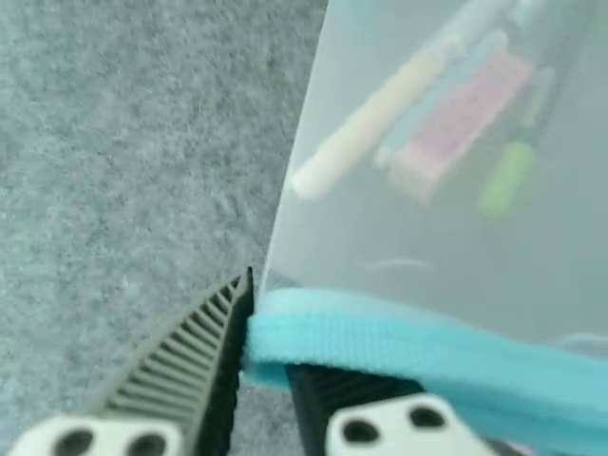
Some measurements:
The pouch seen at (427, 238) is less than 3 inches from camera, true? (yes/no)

no

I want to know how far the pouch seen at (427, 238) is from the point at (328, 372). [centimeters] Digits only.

8.3

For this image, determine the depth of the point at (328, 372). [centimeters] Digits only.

8.7

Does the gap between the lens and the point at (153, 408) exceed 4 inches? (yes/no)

no

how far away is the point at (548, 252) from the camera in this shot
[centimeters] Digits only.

15.5

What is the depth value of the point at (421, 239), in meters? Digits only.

0.155

